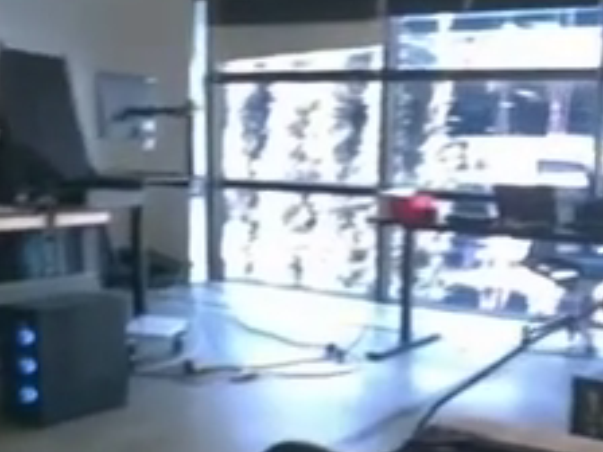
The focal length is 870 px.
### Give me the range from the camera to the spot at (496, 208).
The depth is 433.6 cm.

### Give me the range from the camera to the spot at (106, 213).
The depth is 419.3 cm.

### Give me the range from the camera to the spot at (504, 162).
The depth is 510.3 cm.

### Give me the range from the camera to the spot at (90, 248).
The depth is 418.3 cm.

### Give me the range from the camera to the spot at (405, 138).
The depth is 543.8 cm.

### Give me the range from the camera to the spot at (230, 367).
The depth is 470.7 cm.

